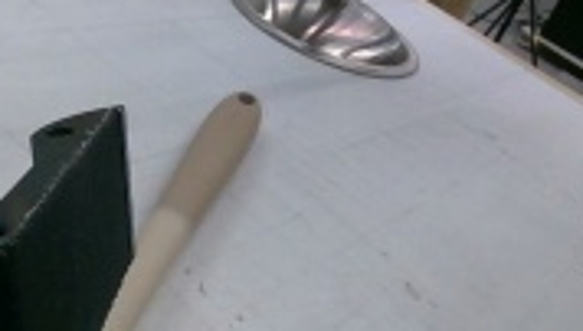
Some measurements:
### Does the gap between the lens and the surface at (345, 126) exceed 8.5 inches? Reply YES or NO.
YES

### Camera-to-handle seen at (175, 208) range? In inches, please.
10.3 inches from the camera.

### Which one is closer to the lens, the surface at (234, 276) or the surface at (578, 18), in this image?
It's the surface at (234, 276).

### Distance between the handle seen at (175, 208) and the surface at (578, 18) please
In inches, please.
Roughly 125.8 inches.

### Has the surface at (414, 178) got more than 30 inches of space between it and the camera? Reply YES or NO.
NO

### depth of the surface at (397, 326)
In inches, please.
The camera is 10.7 inches from the surface at (397, 326).

### From this vantage point, how far off is the surface at (293, 158)? In inches, please.
Estimated at 13.5 inches.

